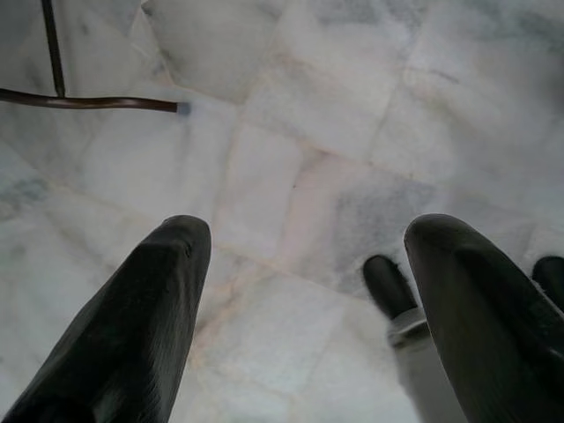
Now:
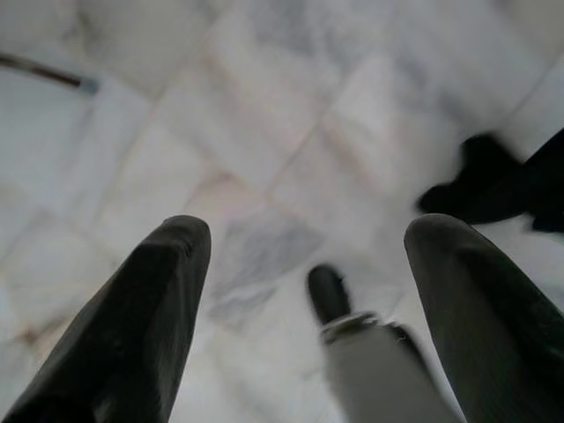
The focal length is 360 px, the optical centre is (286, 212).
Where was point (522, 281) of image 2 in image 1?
on the gripper
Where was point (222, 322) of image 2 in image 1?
[353, 293]
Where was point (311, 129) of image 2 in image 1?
[394, 89]
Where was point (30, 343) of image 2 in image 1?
hidden
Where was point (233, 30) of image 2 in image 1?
[297, 21]
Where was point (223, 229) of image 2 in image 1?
[332, 203]
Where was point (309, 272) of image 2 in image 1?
hidden
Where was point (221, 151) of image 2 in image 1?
[313, 132]
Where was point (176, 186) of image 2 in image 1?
[279, 175]
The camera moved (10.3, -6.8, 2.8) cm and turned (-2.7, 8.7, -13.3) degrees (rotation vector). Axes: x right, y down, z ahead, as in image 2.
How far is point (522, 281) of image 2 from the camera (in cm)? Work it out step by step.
In image 1: it moves with the camera, so can't triangulate
Estimated depth: about 6.7 cm
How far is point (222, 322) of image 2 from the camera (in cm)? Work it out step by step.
In image 1: (353, 293)
Lens distortion: small
Corrected for the turn = (353, 293) rotated by (2.7, -8.7, 13.3) degrees = (280, 281)
Parallax in x = 280 - 222 = 58 px
Pixels from centre = 280 - 286 = -6 px
Depth = (focal length * move right - pixels from centre * move ahead) / parallax = (360 * 10.3 - (-6) * 2.8) / 58 = (3708 - (-16.8)) / 58 = 3724.8 / 58 = 64.2 cm
